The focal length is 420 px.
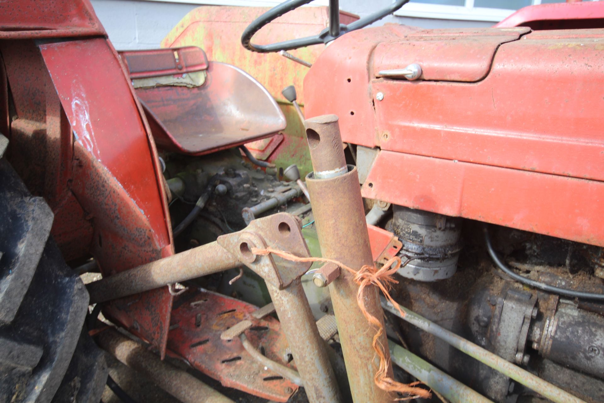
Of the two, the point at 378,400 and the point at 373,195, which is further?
the point at 373,195

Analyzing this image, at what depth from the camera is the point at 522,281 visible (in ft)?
3.59

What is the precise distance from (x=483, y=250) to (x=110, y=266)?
1.11 metres

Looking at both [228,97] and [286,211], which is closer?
[286,211]

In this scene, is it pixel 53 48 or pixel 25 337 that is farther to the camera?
pixel 53 48

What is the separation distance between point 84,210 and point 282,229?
72 centimetres

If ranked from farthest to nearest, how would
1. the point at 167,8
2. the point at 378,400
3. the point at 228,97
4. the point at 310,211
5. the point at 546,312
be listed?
the point at 167,8 > the point at 228,97 > the point at 310,211 > the point at 546,312 > the point at 378,400

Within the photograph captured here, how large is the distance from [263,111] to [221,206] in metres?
0.52

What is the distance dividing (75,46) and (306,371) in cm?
98

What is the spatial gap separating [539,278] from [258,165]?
1262 mm

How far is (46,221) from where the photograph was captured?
91cm

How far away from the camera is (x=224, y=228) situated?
1.61 meters

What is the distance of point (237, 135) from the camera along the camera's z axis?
177 cm

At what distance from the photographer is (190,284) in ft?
5.11

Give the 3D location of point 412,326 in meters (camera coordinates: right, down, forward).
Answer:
(0.33, 0.37, 1.26)

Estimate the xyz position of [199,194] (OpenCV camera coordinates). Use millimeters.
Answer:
(-405, -27, 1684)

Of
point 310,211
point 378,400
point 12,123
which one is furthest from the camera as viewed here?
point 310,211

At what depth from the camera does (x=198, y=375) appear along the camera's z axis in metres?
1.60

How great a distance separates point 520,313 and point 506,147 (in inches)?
17.2

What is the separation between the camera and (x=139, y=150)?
114cm

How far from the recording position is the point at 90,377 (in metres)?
1.03

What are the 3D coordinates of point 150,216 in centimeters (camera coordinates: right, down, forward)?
(-41, 4, 115)

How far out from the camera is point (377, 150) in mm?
1120
